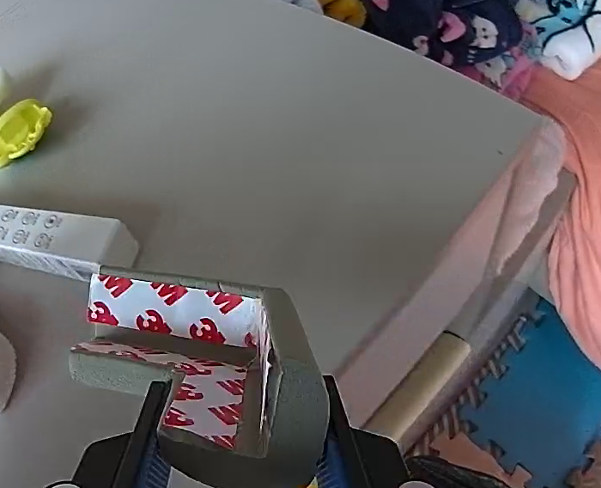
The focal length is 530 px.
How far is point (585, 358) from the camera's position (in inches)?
35.96

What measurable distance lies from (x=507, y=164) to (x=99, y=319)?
0.215m

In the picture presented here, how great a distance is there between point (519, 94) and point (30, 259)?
61.0 cm

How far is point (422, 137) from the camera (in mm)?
276

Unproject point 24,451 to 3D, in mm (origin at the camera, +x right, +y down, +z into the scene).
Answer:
(-133, 102, 217)

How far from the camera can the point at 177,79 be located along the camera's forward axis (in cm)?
33.3

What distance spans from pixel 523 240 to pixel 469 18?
0.855ft

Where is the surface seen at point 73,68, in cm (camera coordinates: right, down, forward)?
(-17.3, -13.9, 36.7)

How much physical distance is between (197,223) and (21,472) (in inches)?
6.16

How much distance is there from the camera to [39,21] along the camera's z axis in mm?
424

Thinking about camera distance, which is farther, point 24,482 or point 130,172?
point 130,172

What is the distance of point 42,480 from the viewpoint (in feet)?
0.684

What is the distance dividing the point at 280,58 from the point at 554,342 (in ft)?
2.820

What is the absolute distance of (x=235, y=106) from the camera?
309 millimetres

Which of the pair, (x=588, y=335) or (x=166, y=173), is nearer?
(x=166, y=173)

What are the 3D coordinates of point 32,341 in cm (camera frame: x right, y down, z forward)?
(-14.0, 5.1, 24.8)

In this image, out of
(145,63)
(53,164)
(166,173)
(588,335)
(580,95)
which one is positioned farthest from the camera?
(588,335)

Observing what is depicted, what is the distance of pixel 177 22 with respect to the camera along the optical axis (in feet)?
1.216

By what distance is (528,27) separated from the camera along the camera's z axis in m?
0.584

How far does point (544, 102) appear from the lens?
63.0 cm

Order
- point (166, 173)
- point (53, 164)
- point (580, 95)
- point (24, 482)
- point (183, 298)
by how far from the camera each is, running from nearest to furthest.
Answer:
point (183, 298) < point (24, 482) < point (166, 173) < point (53, 164) < point (580, 95)

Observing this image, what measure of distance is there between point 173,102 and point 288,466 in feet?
0.895

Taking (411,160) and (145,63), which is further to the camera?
(145,63)
